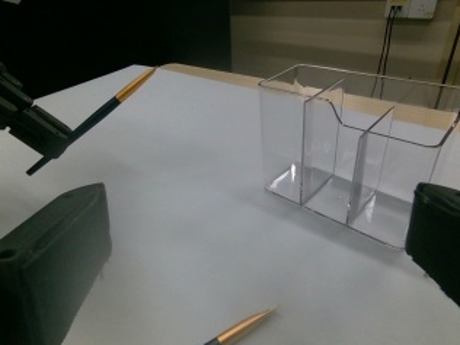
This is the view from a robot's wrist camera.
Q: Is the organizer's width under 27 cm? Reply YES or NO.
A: YES
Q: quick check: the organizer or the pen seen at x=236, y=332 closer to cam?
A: The closer one is the pen.
